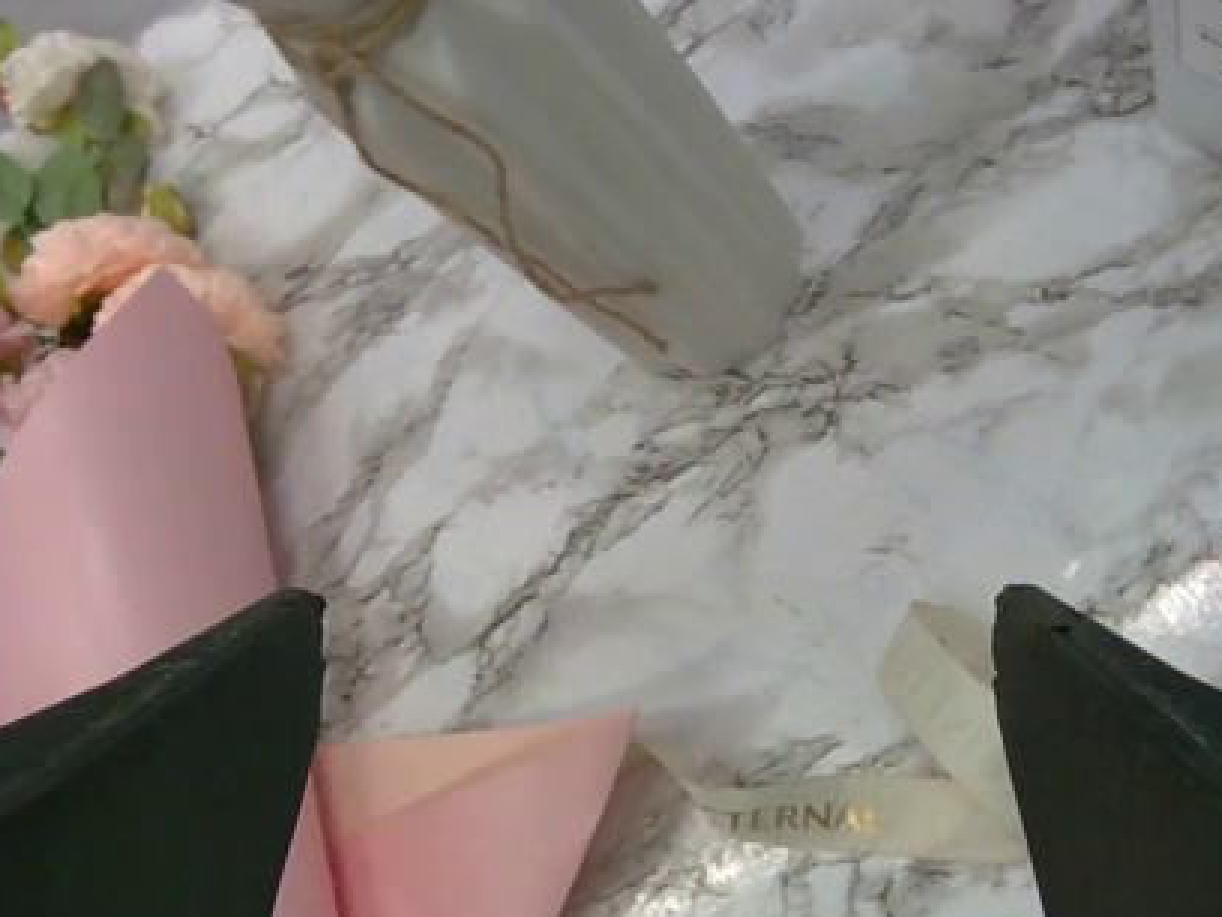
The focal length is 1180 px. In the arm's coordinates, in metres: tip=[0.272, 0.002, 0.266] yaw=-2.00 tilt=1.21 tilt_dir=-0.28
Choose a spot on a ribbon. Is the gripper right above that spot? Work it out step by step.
Ribbon: at (935, 672)
Where the gripper would land: (991, 747)
Gap right in the image ≈ -0.015 m
Gap up in the image ≈ 0.024 m
Image right, in the arm's axes = (cos(yaw), sin(yaw)) = (cos(-2.00), sin(-2.00)) = (-0.416, -0.909)
Image up, in the arm's axes = (-sin(yaw), cos(yaw)) = (0.909, -0.416)
Move = gap right × image right + gap up × image up = -0.015 × (-0.416, -0.909) + 0.024 × (0.909, -0.416) = (0.028, 0.004) m
New position = tip + move = (0.272, 0.002) + (0.028, 0.004) = (0.300, 0.006) m
Length of the move = √(0.028² + 0.004²) = 0.028 m
Lined up (within 0.02 m)? 0.028 ≥ 0.02, so no
